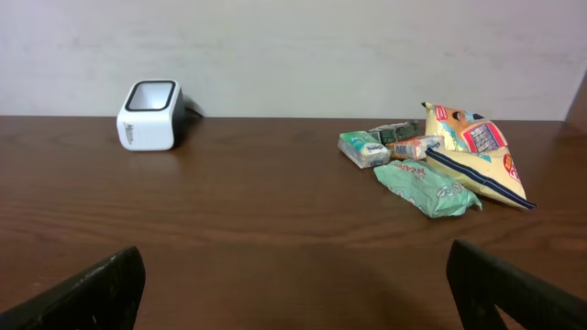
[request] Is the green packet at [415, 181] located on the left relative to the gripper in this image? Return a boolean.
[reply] False
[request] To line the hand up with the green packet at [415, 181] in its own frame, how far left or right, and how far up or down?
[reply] It's 15.2 cm right and 10.2 cm down.
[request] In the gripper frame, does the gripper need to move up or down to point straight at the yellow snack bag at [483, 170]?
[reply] You'd move down.
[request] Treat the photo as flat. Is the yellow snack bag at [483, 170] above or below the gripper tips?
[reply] The yellow snack bag at [483, 170] appears above the gripper tips in the photo.
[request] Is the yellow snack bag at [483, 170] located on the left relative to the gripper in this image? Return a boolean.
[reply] False
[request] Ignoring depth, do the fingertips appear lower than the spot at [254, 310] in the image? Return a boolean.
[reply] False.
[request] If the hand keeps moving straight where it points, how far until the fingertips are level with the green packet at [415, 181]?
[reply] Looks like 25.5 cm.
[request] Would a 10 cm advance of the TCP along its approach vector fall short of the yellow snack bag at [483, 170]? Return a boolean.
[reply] True
